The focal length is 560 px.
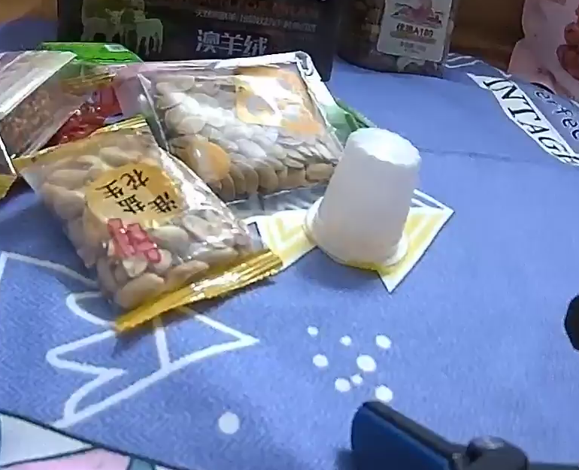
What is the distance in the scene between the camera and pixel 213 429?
0.480 ft

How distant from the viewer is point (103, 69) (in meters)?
0.264

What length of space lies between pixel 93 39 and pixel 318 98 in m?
0.177

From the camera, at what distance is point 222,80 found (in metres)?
0.261

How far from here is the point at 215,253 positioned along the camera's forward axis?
190 mm

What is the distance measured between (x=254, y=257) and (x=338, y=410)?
0.065m

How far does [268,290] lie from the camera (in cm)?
19.9

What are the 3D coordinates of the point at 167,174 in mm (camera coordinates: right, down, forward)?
(-45, -23, 204)

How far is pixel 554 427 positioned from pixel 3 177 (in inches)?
8.91

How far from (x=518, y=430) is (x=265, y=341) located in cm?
9.3

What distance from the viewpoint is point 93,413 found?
14.2cm

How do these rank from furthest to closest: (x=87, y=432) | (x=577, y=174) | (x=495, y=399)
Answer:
(x=577, y=174) → (x=495, y=399) → (x=87, y=432)

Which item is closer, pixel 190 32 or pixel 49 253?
pixel 49 253

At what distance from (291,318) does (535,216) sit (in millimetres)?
176

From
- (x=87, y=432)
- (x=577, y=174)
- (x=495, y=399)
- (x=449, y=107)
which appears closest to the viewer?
(x=87, y=432)

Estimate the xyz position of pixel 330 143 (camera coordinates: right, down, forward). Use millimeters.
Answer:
(20, -43, 260)

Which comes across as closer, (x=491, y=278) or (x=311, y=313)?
(x=311, y=313)

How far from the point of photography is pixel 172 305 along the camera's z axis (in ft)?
0.570

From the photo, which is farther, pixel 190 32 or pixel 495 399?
pixel 190 32

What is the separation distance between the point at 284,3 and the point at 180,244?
248 millimetres

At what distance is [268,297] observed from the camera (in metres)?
0.196

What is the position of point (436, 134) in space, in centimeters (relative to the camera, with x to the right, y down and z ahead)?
(9.7, -6.6, 35.3)

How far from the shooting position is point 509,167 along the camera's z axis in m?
0.338
